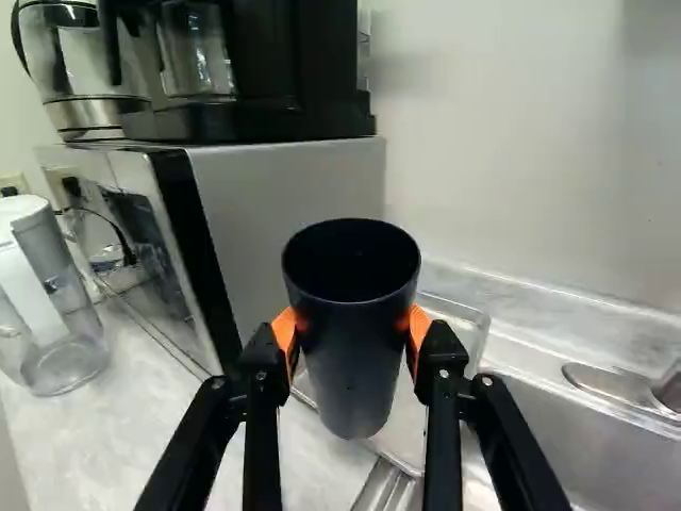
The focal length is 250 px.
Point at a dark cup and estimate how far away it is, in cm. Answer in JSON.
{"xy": [351, 268], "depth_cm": 19.4}
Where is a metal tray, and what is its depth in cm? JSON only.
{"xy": [398, 442], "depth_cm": 29.9}
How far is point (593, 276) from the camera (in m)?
0.410
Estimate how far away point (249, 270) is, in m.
0.271
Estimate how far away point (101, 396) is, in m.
0.359
